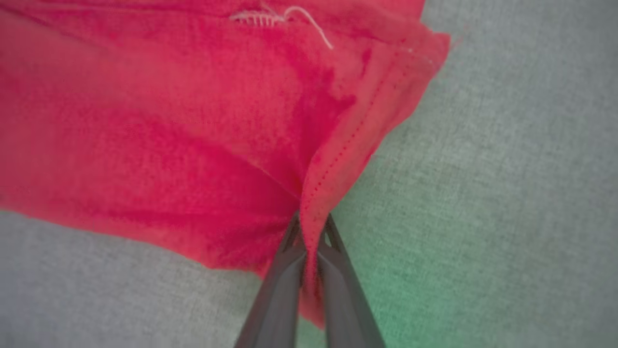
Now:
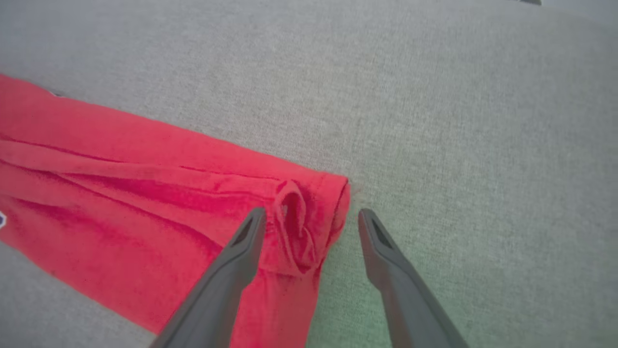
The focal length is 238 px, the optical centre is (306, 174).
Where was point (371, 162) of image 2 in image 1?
[415, 207]
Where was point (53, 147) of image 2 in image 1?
out of view
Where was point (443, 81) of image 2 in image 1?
[545, 62]
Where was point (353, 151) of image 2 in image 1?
[389, 186]
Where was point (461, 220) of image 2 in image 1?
[520, 299]
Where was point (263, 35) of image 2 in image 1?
out of view
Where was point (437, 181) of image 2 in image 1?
[504, 244]
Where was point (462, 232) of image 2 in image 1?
[517, 315]
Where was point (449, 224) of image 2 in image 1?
[504, 304]
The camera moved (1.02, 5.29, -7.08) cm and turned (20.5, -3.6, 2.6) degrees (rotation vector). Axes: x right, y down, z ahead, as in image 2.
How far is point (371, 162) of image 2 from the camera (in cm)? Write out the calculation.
Match in image 1: (415, 207)
Lens distortion: small
Corrected for the turn = (415, 207) rotated by (-20.5, 3.6, -2.6) degrees = (453, 299)
Shift in y = 299 − 162 = 137 px
Pixels from centre = 299 − 174 = 125 px
Depth = (focal length × move down − pixels from centre × move ahead) ÷ shift = (238 × 5.29 − 125 × (-7.08)) ÷ 137 = (1259.02 − (-885)) ÷ 137 = 2144.02 ÷ 137 = 15.6 cm
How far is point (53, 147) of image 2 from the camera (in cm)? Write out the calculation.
Match in image 1: out of view, so can't triangulate
Depth ≈ 17.1 cm
